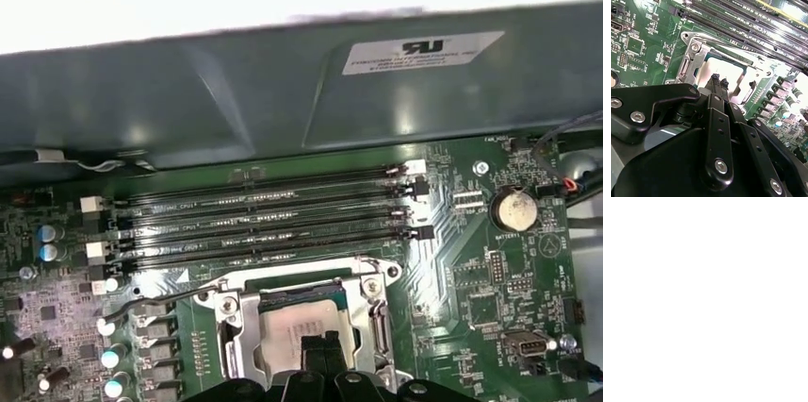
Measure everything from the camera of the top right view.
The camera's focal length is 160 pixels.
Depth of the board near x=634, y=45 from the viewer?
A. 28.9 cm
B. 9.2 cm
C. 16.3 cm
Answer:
C.
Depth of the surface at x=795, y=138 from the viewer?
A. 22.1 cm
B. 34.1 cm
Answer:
A.
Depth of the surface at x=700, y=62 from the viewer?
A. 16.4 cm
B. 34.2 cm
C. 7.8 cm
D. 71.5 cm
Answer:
A.
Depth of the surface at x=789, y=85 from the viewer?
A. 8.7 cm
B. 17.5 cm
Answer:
B.
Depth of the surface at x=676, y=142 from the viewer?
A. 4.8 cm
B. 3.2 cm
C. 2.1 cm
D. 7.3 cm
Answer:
D.
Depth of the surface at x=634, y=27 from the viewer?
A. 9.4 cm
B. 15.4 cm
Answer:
B.
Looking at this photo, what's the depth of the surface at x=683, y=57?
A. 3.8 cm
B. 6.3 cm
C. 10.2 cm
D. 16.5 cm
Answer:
D.
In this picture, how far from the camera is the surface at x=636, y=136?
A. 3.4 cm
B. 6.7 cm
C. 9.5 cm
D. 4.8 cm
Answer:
B.
